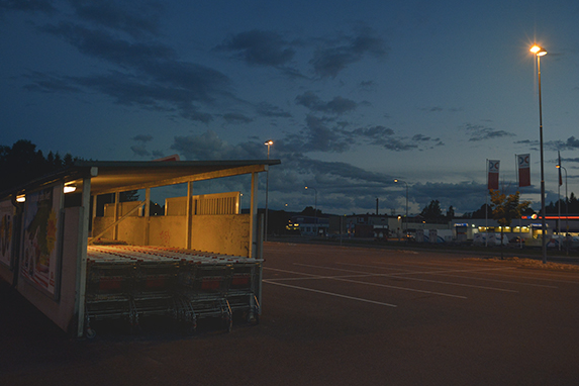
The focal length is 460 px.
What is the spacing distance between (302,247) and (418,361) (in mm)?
37160

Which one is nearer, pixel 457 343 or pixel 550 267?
pixel 457 343

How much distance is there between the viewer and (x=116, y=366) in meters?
5.93

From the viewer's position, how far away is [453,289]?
45.7 ft

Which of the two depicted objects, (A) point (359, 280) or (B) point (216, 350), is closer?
(B) point (216, 350)

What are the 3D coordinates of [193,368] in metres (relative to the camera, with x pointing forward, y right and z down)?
(5.86, -1.23, 2.25)

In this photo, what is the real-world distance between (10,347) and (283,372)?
4.12 metres

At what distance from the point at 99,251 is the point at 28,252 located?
5.06ft

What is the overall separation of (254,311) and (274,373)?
9.67 feet

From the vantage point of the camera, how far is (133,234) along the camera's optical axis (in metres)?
15.5

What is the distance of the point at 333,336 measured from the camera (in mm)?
7608

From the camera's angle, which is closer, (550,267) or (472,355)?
(472,355)

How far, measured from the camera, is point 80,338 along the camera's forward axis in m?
7.23

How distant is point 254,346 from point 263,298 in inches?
177

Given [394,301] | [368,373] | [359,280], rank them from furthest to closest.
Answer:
[359,280]
[394,301]
[368,373]

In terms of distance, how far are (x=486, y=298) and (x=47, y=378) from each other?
34.7 feet

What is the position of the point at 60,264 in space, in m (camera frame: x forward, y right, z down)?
(8.10, -3.99, 1.25)

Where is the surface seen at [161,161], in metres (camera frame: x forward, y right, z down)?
(8.24, -2.28, -0.56)

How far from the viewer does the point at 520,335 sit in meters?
7.75

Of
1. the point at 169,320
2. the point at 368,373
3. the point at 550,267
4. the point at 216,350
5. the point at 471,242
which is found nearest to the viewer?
the point at 368,373

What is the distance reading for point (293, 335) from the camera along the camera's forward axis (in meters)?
7.64

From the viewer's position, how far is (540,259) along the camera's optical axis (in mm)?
30930

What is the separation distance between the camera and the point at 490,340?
746cm
